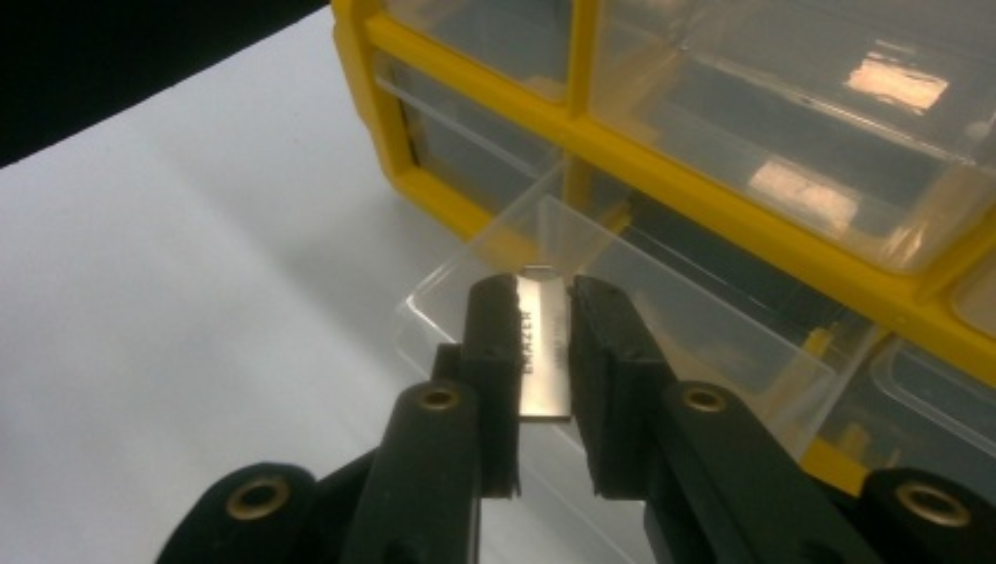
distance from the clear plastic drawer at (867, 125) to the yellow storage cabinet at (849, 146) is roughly 0.7 cm
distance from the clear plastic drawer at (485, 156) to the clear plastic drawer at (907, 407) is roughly 19.5 cm
